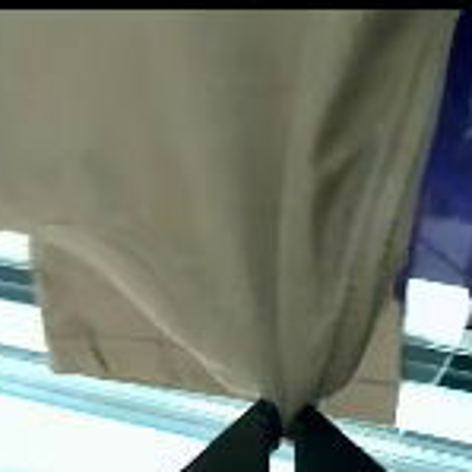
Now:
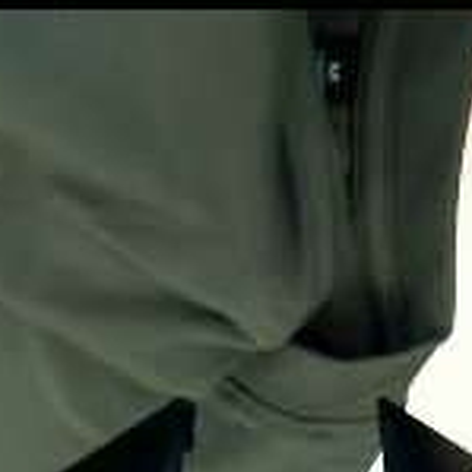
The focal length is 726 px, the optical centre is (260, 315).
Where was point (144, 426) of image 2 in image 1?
on the gripper
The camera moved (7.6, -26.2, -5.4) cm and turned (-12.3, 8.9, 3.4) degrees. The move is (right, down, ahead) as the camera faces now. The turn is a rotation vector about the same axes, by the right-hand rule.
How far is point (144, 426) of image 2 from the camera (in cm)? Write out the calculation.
Same point in image 1: it moves with the camera, so can't triangulate
Depth by eye ≈ 16.8 cm
